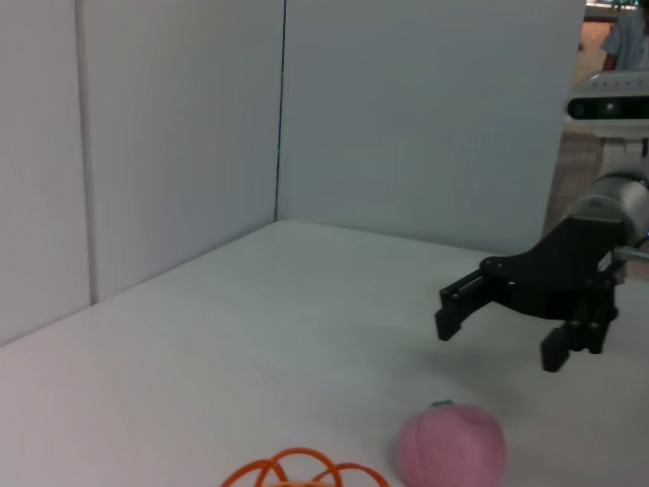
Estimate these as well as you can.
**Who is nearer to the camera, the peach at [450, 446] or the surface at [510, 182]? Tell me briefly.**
The peach at [450, 446].

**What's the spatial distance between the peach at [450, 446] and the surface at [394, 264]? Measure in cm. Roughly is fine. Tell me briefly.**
That's roughly 45 cm.

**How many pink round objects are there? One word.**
One

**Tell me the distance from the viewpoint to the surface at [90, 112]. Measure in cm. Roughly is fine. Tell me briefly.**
Looks like 58 cm.

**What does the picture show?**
A black robot gripper hovers over a white surface with a pink, round, fruit-like object and some orange loops, with pale panels behind.

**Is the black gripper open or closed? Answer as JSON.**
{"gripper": "open"}

